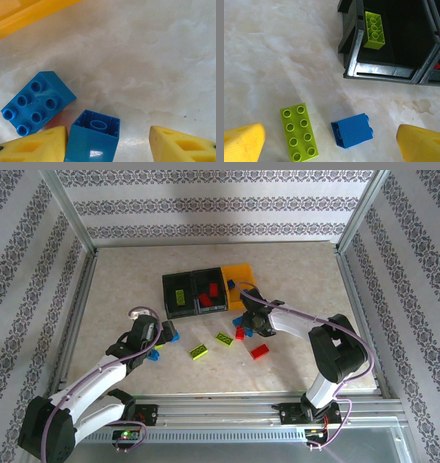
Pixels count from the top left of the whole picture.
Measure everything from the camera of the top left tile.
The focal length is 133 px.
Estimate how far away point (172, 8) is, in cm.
9.9
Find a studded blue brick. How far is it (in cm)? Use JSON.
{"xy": [37, 102], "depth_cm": 9.8}
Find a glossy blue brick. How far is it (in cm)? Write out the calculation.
Location: (92, 139)
Opposite edges: (69, 134), (117, 145)
Size in pixels = √((117 − 69)² + (145 − 134)²) = 49 px
Physical size ≈ 2.9 cm
Distance = focal length × physical size / size in pixels = 133 × 2.9 / 49 = 7.9 cm
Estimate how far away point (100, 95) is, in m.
0.113
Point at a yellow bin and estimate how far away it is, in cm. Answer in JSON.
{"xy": [30, 13], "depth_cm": 10.6}
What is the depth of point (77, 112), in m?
0.117
